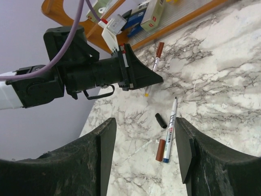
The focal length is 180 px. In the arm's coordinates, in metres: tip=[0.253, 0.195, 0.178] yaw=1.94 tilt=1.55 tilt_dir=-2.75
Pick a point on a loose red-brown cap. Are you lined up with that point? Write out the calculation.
Loose red-brown cap: at (160, 149)
Where the gripper would land if it went straight down: (234, 163)
Error right in the image ~ -0.133 m
Error up in the image ~ 0.058 m
Image right, in the arm's axes = (cos(yaw), sin(yaw)) = (cos(1.94), sin(1.94)) = (-0.361, 0.933)
Image up, in the arm's axes = (-sin(yaw), cos(yaw)) = (-0.933, -0.361)
Move = error right * image right + error up * image up = -0.133 * (-0.361, 0.933) + 0.058 * (-0.933, -0.361) = (-0.006, -0.145) m
Goal = tip + move = (0.253, 0.195) + (-0.006, -0.145) = (0.247, 0.050) m
Length of the move = sqrt((-0.006)**2 + (-0.145)**2) = 0.145 m
Lined up (within 0.02 m)? 0.145 >= 0.02, so no
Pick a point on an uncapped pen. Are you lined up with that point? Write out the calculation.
Uncapped pen: at (170, 128)
Where the gripper would land if it went straight down: (234, 163)
Error right in the image ~ -0.102 m
Error up in the image ~ 0.091 m
Image right, in the arm's axes = (cos(yaw), sin(yaw)) = (cos(1.94), sin(1.94)) = (-0.361, 0.933)
Image up, in the arm's axes = (-sin(yaw), cos(yaw)) = (-0.933, -0.361)
Move = error right * image right + error up * image up = -0.102 * (-0.361, 0.933) + 0.091 * (-0.933, -0.361) = (-0.048, -0.128) m
Goal = tip + move = (0.253, 0.195) + (-0.048, -0.128) = (0.205, 0.067) m
Length of the move = sqrt((-0.048)**2 + (-0.128)**2) = 0.137 m
Lined up (within 0.02 m)? 0.137 >= 0.02, so no
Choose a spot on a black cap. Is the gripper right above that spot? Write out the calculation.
Black cap: at (160, 120)
Where the gripper would land if it went straight down: (234, 163)
Error right in the image ~ -0.124 m
Error up in the image ~ 0.119 m
Image right, in the arm's axes = (cos(yaw), sin(yaw)) = (cos(1.94), sin(1.94)) = (-0.361, 0.933)
Image up, in the arm's axes = (-sin(yaw), cos(yaw)) = (-0.933, -0.361)
Move = error right * image right + error up * image up = -0.124 * (-0.361, 0.933) + 0.119 * (-0.933, -0.361) = (-0.066, -0.159) m
Goal = tip + move = (0.253, 0.195) + (-0.066, -0.159) = (0.187, 0.036) m
Length of the move = sqrt((-0.066)**2 + (-0.159)**2) = 0.172 m
Lined up (within 0.02 m)? 0.172 >= 0.02, so no
